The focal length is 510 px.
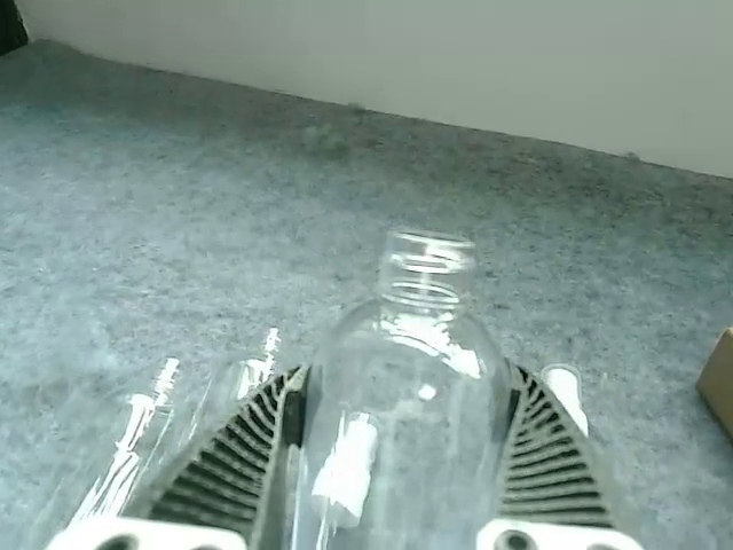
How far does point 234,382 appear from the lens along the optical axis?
0.822 feet

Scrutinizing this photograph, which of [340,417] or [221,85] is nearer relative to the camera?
[340,417]

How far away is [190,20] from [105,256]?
322 mm

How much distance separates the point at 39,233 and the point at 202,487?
0.331m

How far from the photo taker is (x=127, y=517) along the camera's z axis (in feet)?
0.245

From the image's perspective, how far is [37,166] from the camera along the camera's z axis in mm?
412

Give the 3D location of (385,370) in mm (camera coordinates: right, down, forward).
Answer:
(1, 20, 110)

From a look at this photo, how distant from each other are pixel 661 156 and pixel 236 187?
13.13 inches

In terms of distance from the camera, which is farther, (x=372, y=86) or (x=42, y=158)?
(x=372, y=86)

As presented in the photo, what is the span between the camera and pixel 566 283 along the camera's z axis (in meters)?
0.306

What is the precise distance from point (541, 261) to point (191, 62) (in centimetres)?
44.6

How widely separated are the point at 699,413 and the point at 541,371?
71 millimetres

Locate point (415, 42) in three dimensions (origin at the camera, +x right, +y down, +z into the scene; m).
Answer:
(0.031, -0.199, 0.443)

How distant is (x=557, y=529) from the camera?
0.241 feet

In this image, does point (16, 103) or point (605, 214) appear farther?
point (16, 103)

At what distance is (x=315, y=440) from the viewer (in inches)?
4.48

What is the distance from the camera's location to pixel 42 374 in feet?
0.835

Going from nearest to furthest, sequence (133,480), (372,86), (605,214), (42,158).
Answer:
1. (133,480)
2. (605,214)
3. (42,158)
4. (372,86)

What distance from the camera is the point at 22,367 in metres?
0.258

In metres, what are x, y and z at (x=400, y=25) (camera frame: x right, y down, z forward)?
(0.018, -0.212, 0.440)

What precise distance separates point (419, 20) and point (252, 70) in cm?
19.3

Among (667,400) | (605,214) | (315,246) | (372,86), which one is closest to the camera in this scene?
(667,400)

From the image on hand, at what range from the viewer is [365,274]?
1.024ft
